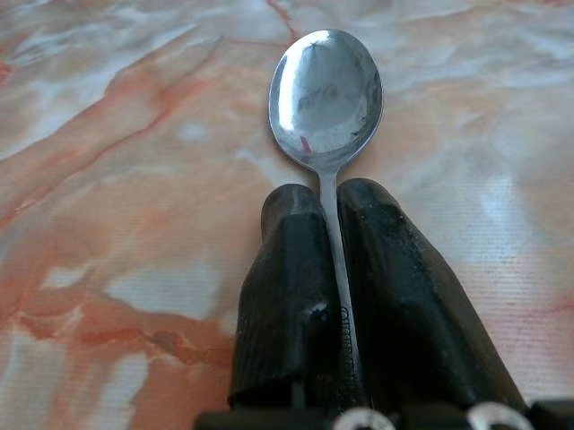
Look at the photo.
From the camera, how far is point column 172, row 384?
(A) 0.119 m
(B) 0.167 m
(C) 0.084 m
Answer: (C)
From the camera, how far is point column 283, row 152?
(A) 0.129 m
(B) 0.193 m
Answer: (A)
From the camera, how far is point column 310, row 38?
(A) 0.074 m
(B) 0.140 m
Answer: (B)
From the camera, how far is point column 37, row 306?
(A) 0.062 m
(B) 0.103 m
Answer: (B)
